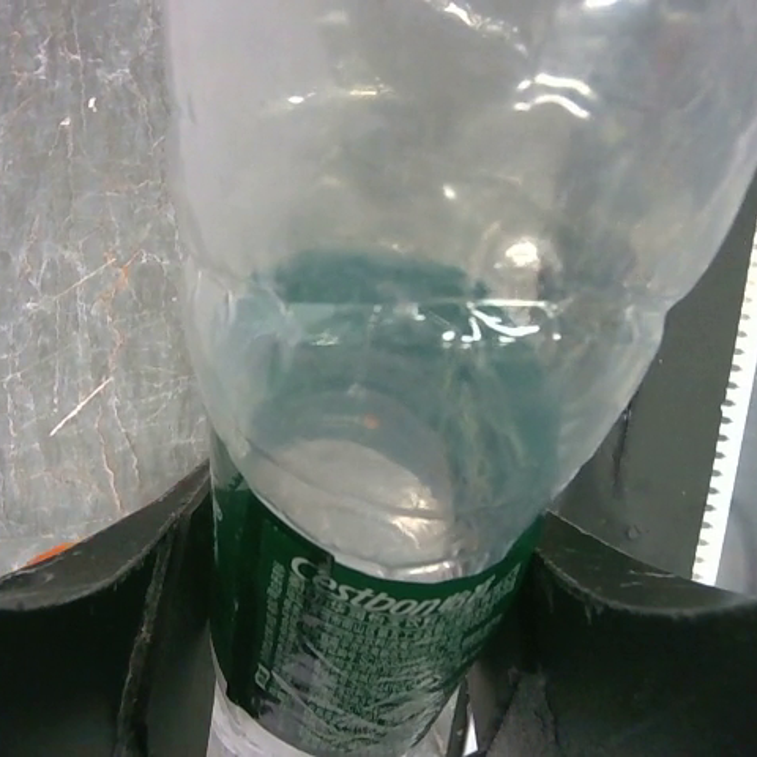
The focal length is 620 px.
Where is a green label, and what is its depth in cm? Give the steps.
Position in the image: (347, 661)
Edges: (216, 587), (478, 651)
Apparent size = √((478 − 216)² + (651 − 587)²) = 270 px
Actual size ≈ 4.2 cm
Distance = focal length × actual size / apparent size = 620 × 4.2 / 270 = 9.6 cm
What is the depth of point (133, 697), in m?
0.078
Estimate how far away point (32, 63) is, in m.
0.479
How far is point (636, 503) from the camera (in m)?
0.388
